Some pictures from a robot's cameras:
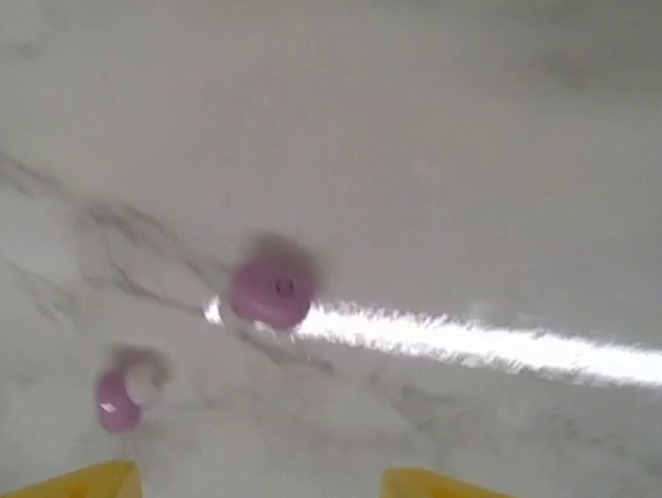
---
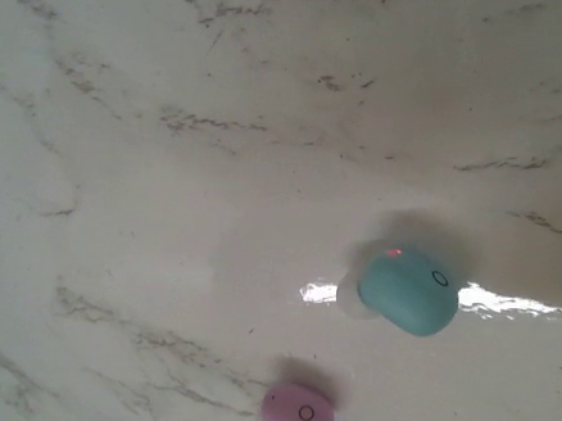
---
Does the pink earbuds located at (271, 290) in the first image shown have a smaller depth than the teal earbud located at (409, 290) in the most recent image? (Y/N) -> N.
